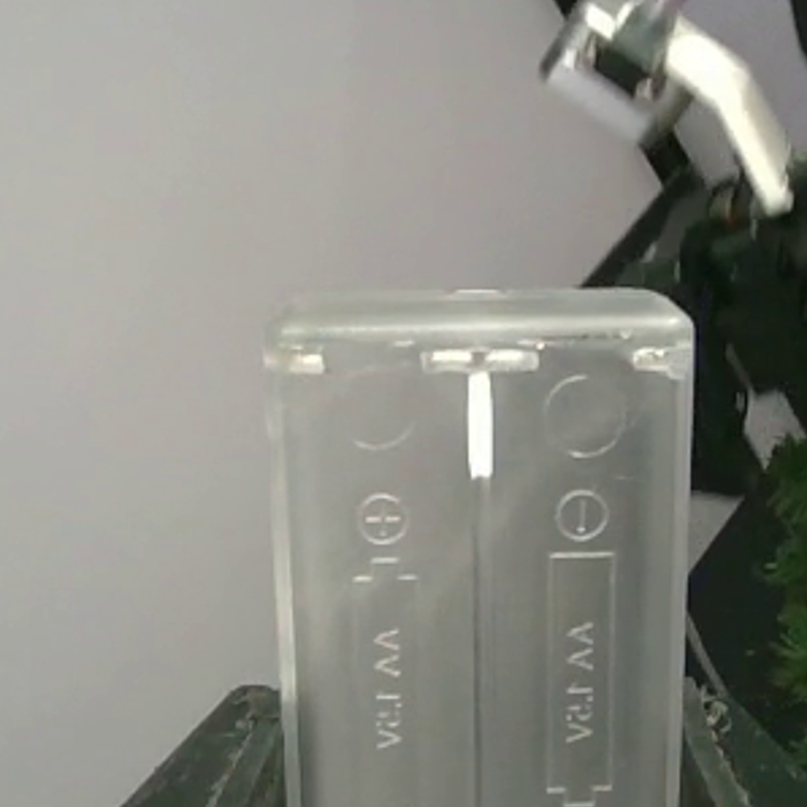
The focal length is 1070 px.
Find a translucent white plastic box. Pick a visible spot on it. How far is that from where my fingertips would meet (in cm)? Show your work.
Where the fingertips would meet: pixel (495, 748), depth ≈ 9.6 cm
Translucent white plastic box: pixel (480, 450), depth ≈ 8.4 cm
Ahead = object depth − fingertip depth = 8.4 − 9.6 = -1.2 cm
Right of the fingertips ≈ -0.1 cm
Down from the fingertips ≈ -2.8 cm
Total distance = √(ahead² + right² + down²) = √((-1.2)² + (-0.1)² + (-2.8)²) = 3.0 cm
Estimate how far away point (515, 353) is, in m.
0.08
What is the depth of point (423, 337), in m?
0.08
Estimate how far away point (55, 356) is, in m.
0.78
